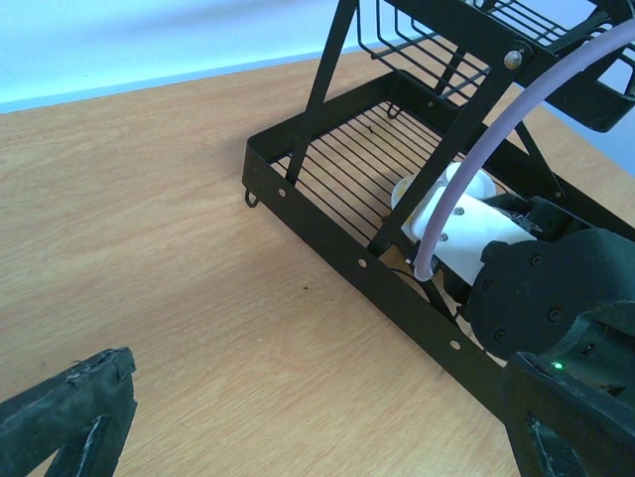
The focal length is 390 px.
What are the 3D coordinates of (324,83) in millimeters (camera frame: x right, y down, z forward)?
(8, -107, 275)

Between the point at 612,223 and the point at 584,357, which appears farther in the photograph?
the point at 612,223

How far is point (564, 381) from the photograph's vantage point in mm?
74

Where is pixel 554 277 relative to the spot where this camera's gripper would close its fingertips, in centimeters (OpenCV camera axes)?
(10.1, -1.6, 6.8)

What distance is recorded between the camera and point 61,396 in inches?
2.69

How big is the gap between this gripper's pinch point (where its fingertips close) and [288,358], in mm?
235

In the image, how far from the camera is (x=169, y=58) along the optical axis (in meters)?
0.484

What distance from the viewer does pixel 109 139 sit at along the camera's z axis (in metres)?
0.407

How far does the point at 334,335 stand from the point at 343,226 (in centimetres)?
12.6

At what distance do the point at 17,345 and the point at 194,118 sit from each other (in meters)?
0.292

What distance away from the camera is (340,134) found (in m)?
0.508

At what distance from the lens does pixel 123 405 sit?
89 millimetres

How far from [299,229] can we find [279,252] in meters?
0.030

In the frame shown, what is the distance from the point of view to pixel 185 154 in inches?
16.59

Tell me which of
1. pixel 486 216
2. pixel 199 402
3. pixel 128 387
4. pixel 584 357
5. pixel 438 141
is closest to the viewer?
pixel 128 387

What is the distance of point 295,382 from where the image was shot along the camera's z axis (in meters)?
0.309

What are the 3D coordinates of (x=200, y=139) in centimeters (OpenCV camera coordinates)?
(-12.9, -10.9, 44.1)

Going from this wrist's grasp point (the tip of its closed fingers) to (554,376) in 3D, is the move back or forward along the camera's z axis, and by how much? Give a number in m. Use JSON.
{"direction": "back", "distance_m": 0.019}

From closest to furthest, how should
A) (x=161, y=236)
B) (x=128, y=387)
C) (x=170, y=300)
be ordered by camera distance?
(x=128, y=387) → (x=170, y=300) → (x=161, y=236)

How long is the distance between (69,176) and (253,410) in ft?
0.912

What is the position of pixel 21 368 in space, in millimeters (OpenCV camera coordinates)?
(-205, 93, 269)

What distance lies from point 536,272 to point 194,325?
9.87 inches

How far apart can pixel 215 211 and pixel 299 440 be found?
22.1 centimetres

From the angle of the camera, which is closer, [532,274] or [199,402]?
[532,274]

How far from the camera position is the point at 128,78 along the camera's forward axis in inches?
18.54

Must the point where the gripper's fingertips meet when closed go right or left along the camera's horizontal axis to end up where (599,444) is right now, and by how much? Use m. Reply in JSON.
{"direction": "right", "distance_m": 0.045}
